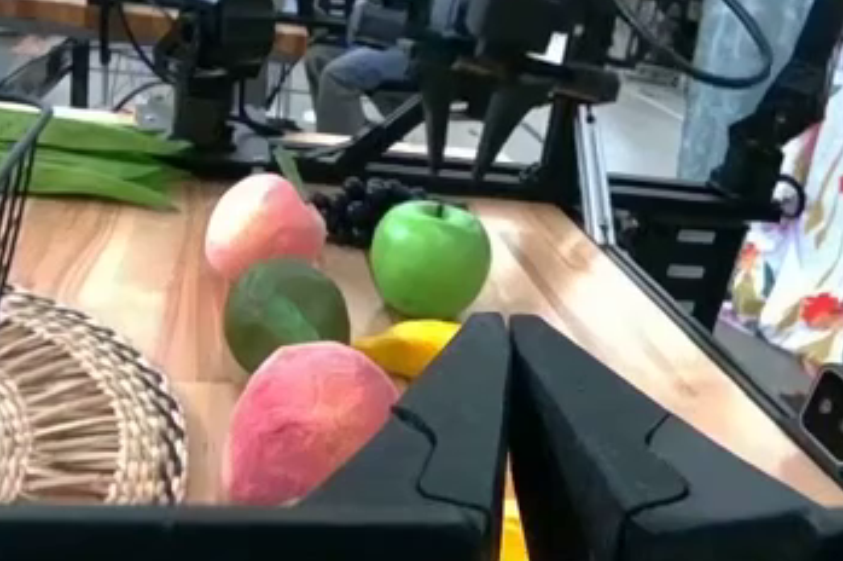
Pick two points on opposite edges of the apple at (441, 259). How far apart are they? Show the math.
Actual size ≈ 8.4 cm
Opposite edges: (367, 255), (488, 262)
Apparent size = sqrt((488 - 367)^2 + (262 - 255)^2) = 121 px
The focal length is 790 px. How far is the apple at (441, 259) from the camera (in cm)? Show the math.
Distance from the camera = focal length * actual size / apparent size = 790 * 8.4 / 121 = 54.8 cm
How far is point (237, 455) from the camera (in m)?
0.33
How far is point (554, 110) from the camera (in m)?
0.82
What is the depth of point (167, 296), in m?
0.51
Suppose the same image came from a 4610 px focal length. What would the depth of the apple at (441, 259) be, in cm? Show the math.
Distance from the camera = focal length * actual size / apparent size = 4610 * 8.4 / 121 = 320.0 cm
